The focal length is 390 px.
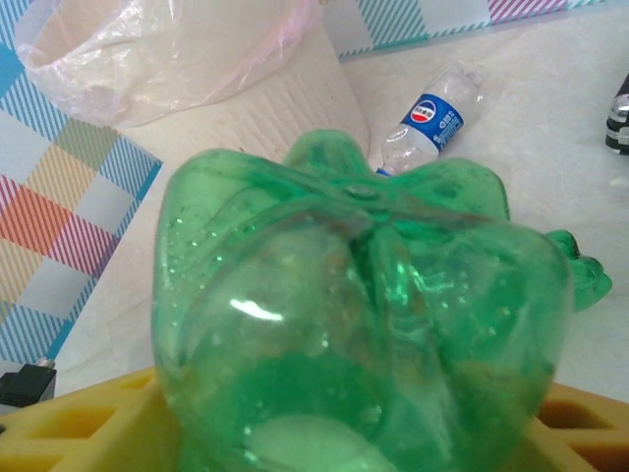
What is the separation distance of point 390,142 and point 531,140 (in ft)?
0.470

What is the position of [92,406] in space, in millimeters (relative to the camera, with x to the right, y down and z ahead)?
(-40, 31, 70)

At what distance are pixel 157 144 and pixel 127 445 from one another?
34.7 cm

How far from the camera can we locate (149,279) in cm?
60.3

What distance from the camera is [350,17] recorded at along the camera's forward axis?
1.937 ft

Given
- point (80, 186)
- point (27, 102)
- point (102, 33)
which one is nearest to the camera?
point (102, 33)

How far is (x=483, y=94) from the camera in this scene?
0.448 metres

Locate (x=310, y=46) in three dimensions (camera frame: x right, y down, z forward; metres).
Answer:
(0.000, -0.176, 0.356)

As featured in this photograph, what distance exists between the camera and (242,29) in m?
0.294

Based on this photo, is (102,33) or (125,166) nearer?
(102,33)

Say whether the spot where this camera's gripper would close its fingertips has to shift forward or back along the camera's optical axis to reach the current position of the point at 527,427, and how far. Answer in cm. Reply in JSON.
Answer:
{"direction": "back", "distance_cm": 3.1}

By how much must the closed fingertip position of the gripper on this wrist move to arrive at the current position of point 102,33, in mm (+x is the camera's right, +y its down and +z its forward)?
(-143, -174, 168)

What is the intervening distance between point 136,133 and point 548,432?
0.381 metres

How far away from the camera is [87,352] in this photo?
59.4 centimetres

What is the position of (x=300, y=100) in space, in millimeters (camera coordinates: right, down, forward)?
(-9, -131, 369)

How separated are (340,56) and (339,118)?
28.6cm

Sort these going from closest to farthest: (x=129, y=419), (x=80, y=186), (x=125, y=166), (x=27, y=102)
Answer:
1. (x=129, y=419)
2. (x=27, y=102)
3. (x=80, y=186)
4. (x=125, y=166)

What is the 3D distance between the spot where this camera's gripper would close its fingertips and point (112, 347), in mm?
576

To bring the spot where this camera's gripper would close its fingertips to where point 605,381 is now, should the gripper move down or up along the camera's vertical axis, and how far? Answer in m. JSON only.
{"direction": "down", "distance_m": 0.070}

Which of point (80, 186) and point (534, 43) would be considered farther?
point (80, 186)

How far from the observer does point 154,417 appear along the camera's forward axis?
0.075m

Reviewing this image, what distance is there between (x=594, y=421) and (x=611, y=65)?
467 mm

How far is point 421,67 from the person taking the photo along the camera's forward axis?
530 mm

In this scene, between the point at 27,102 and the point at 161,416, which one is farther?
the point at 27,102

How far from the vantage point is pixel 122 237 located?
0.704 m

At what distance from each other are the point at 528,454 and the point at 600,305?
1.020 feet

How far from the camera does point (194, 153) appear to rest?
373 mm
